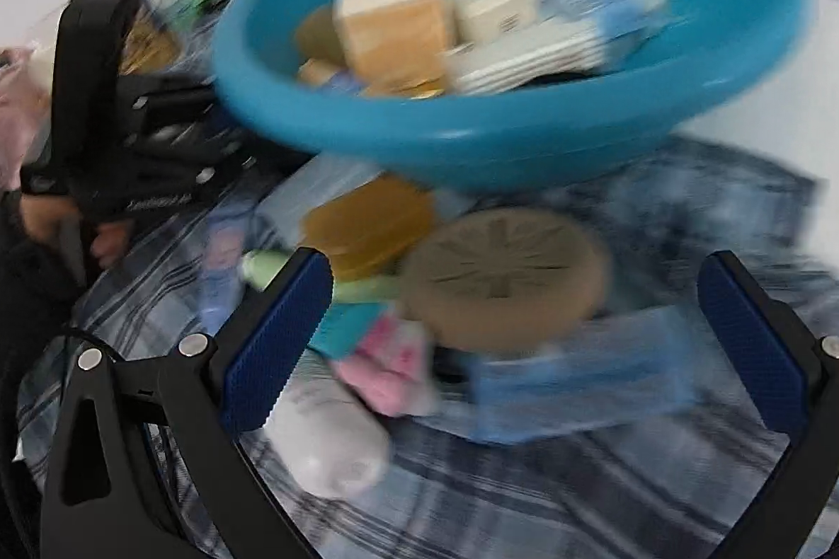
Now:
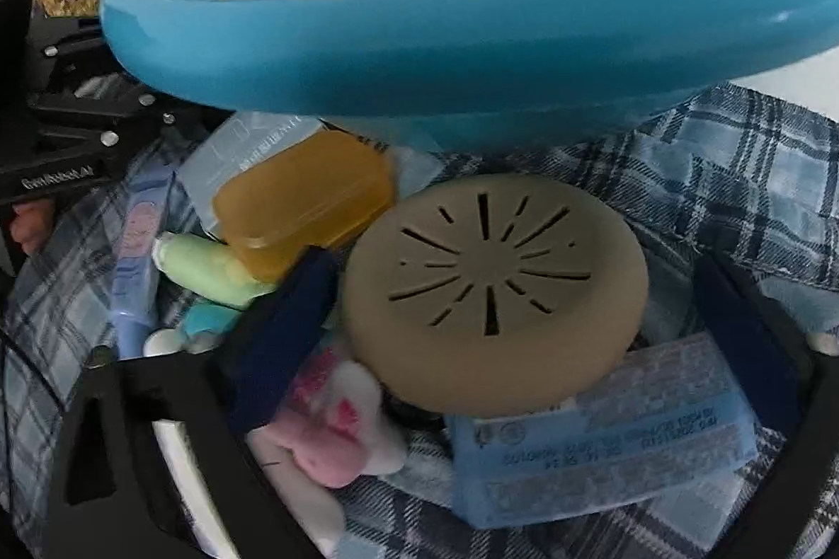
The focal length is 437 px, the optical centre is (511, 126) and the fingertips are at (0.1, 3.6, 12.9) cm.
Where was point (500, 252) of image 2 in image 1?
[509, 254]
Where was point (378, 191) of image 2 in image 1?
[426, 217]
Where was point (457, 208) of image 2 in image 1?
[482, 228]
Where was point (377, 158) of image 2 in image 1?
[424, 195]
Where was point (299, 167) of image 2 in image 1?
[367, 200]
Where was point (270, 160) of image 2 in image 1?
[344, 196]
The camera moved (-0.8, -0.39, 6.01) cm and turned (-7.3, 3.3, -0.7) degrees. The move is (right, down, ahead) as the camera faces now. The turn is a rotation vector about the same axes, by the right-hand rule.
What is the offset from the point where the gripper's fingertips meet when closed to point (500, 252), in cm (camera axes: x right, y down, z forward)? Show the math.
Match in image 1: (509, 254)
Lens distortion: small
Corrected for the turn = (509, 254) rotated by (7.3, -3.3, 0.7) degrees = (483, 195)
Parallax in y = 195 - 252 = -57 px
Pixels from centre = 195 - 126 = 69 px
Depth = (focal length * move down - pixels from centre * move ahead) / parallax = (437 * (-0.39) - 69 * 6.01) / (-57) = (-170.43 - 414.69) / (-57) = -585.12 / (-57) = 10.3 cm
Right of the camera = (x - centre x) * depth / focal length = (500 - 511) * 10.3 / 437 = -0.3 cm
Down from the camera = (y - centre y) * depth / focal length = (252 - 126) * 10.3 / 437 = 3.0 cm
Offset = (right, down, depth) - fingertips = (-0.3, 3.0, 10.3) - (0.1, 3.6, 12.9) = (-0.4, -0.6, -2.6) cm
Would closing now pinch that exact spot? maybe
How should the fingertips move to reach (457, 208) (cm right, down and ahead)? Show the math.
Match in image 1: (482, 228)
Lens distortion: small
Corrected for the turn = (482, 228) rotated by (7.3, -3.3, 0.7) degrees = (457, 171)
Parallax in y = 171 - 208 = -37 px
Pixels from centre = 171 - 126 = 45 px
Depth = (focal length * move down - pixels from centre * move ahead) / parallax = (437 * (-0.39) - 45 * 6.01) / (-37) = (-170.43 - 270.45) / (-37) = -440.88 / (-37) = 11.9 cm
Right of the camera = (x - centre x) * depth / focal length = (457 - 511) * 11.9 / 437 = -1.5 cm
Down from the camera = (y - centre y) * depth / focal length = (208 - 126) * 11.9 / 437 = 2.2 cm
Offset = (right, down, depth) - fingertips = (-1.5, 2.2, 11.9) - (0.1, 3.6, 12.9) = (-1.6, -1.4, -1.0) cm
Would closing now pinch that exact spot? maybe
